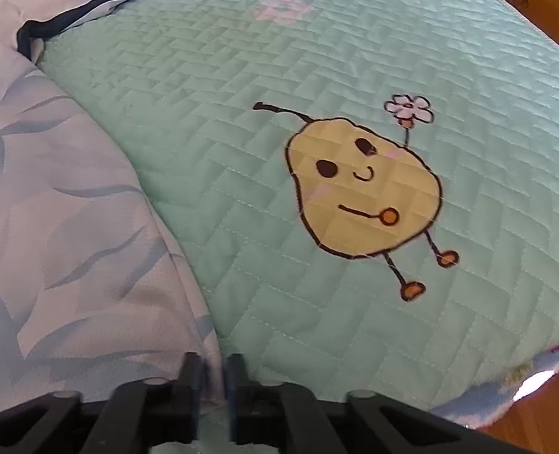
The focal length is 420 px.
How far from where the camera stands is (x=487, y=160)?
0.214 m

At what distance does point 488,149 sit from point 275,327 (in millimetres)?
161

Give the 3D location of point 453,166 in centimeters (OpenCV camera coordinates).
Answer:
(9.4, -3.4, 21.0)

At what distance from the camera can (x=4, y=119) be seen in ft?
0.723

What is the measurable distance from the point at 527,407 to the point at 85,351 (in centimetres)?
75.9

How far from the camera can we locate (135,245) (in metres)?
0.166

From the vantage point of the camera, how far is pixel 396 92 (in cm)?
25.3

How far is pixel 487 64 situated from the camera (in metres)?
0.278

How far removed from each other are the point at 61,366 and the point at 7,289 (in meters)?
0.050

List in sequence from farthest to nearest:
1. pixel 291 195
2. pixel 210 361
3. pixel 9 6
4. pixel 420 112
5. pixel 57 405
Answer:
pixel 9 6, pixel 420 112, pixel 291 195, pixel 210 361, pixel 57 405

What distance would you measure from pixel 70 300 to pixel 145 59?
8.47 inches

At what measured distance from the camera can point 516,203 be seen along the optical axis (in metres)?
0.195

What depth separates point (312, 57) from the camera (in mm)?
280

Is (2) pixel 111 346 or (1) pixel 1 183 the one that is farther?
(1) pixel 1 183

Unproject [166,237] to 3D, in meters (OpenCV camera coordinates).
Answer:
(-0.047, 0.004, 0.169)

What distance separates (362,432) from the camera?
0.075 meters

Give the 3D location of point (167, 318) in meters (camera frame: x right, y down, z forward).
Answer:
(-0.041, 0.034, 0.148)

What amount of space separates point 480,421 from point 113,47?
37.3cm

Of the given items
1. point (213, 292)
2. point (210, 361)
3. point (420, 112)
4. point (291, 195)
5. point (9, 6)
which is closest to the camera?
point (210, 361)

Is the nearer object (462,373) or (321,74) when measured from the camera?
(462,373)

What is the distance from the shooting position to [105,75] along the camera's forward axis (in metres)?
0.285

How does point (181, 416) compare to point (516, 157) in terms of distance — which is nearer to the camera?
point (181, 416)

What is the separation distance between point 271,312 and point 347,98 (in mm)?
147
